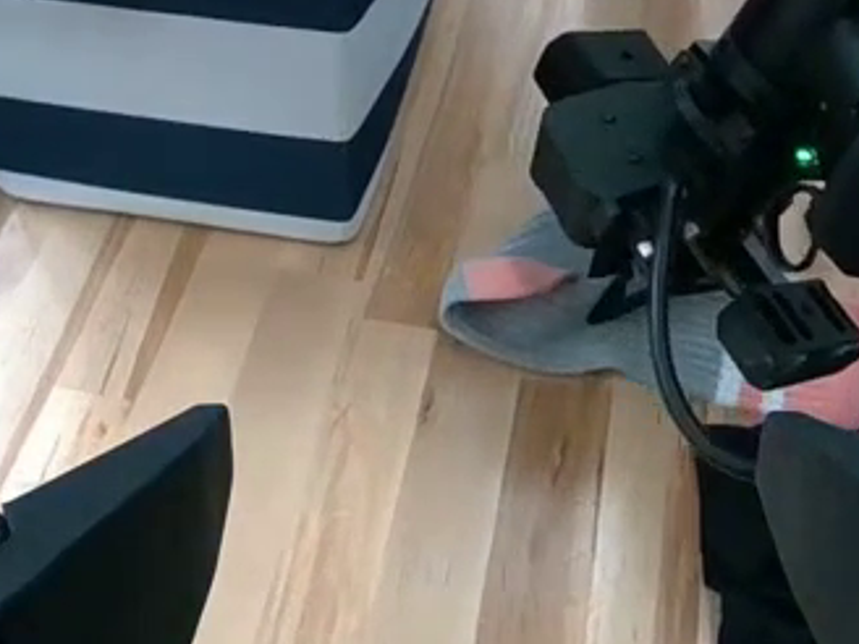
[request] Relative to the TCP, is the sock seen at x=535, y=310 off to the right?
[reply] yes
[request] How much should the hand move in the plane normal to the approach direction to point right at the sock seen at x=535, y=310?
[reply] 4.7 centimetres right; 9.2 centimetres down
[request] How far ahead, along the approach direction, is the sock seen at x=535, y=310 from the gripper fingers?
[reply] 31.8 centimetres
